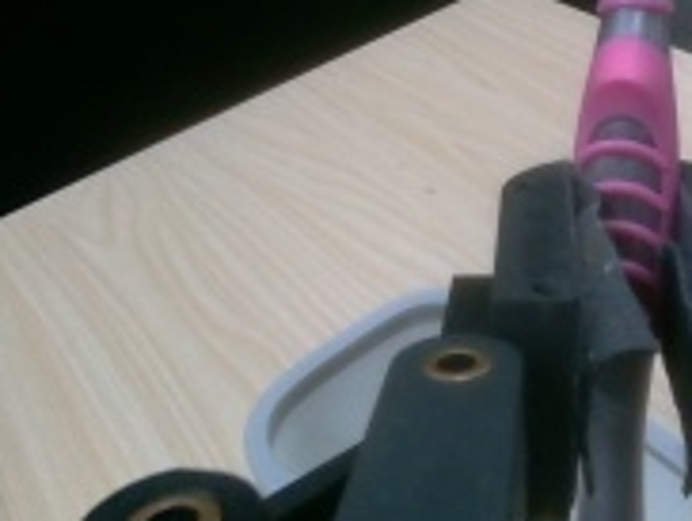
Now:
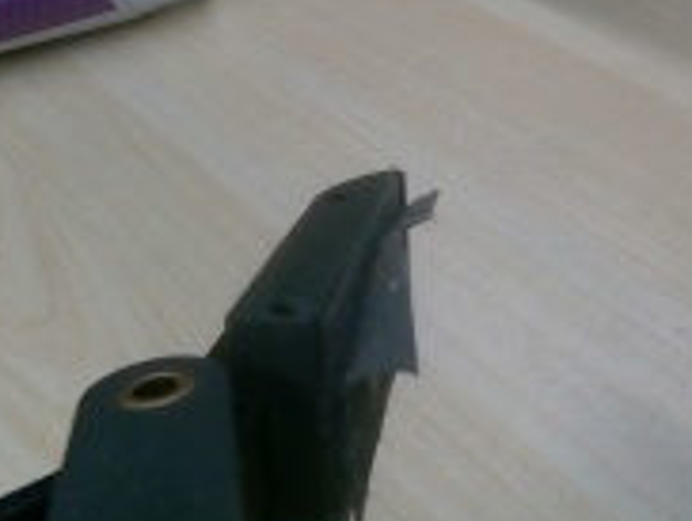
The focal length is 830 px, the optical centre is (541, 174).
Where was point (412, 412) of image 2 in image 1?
out of view
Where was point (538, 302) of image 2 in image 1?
out of view
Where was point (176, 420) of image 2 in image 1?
on the gripper
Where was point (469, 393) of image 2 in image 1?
out of view
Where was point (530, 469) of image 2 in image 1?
out of view
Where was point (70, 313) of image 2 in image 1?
out of view
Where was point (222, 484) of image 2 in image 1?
on the gripper
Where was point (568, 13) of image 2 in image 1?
out of view
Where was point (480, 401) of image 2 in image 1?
out of view
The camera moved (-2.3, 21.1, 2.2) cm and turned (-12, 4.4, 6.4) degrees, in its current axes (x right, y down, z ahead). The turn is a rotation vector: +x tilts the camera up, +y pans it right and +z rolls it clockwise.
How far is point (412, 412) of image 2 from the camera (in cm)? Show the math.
In image 1: out of view, so can't triangulate
Estimated depth ≈ 15.4 cm
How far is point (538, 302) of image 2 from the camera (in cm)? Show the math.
In image 1: out of view, so can't triangulate
Estimated depth ≈ 16.5 cm
